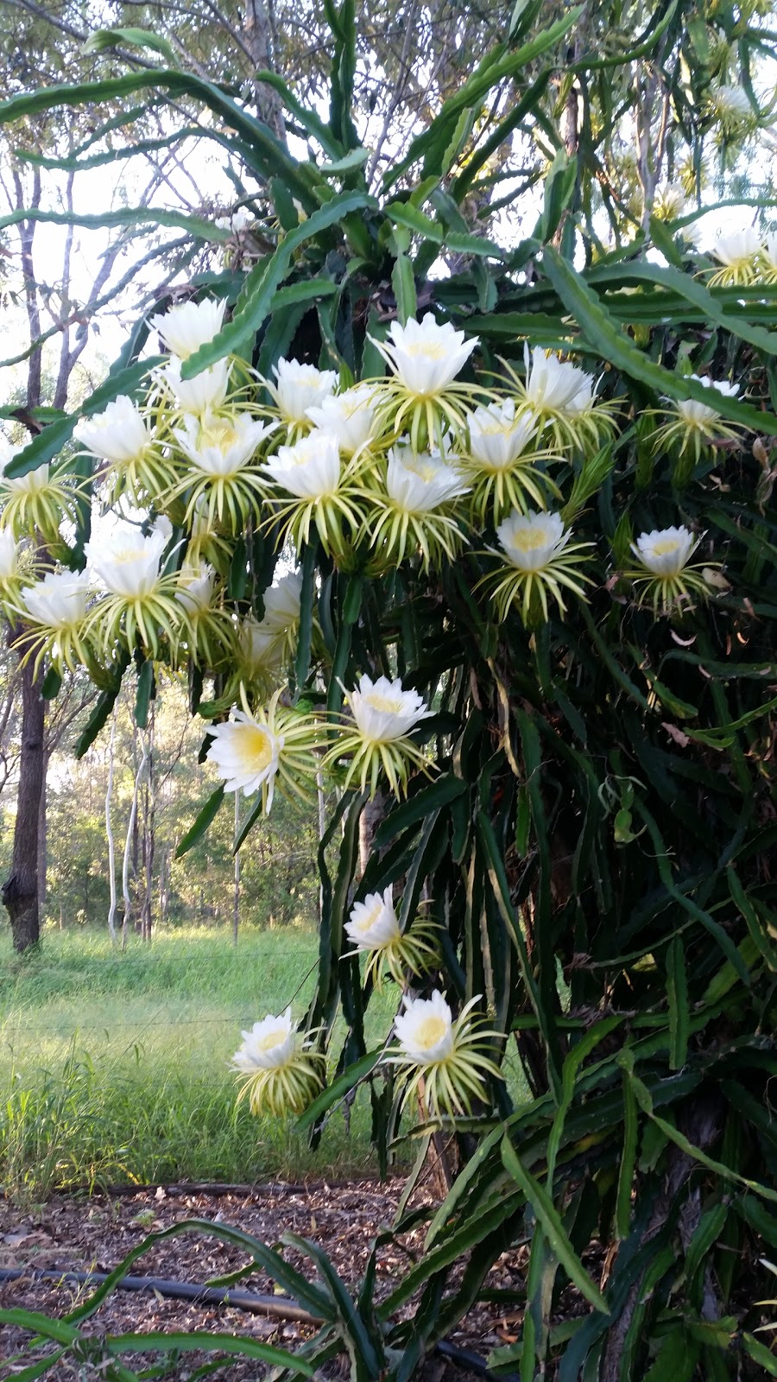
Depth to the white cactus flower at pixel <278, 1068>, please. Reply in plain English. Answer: Estimated at 2.84 meters.
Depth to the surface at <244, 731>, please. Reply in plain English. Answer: Estimated at 2.46 meters.
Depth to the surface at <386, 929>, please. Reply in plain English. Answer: Estimated at 2.76 meters.
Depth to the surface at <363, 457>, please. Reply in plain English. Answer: Estimated at 2.37 meters.
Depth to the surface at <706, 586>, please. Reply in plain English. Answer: Estimated at 2.77 meters.
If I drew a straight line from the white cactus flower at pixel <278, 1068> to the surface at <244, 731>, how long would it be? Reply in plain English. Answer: Just about 0.83 meters.
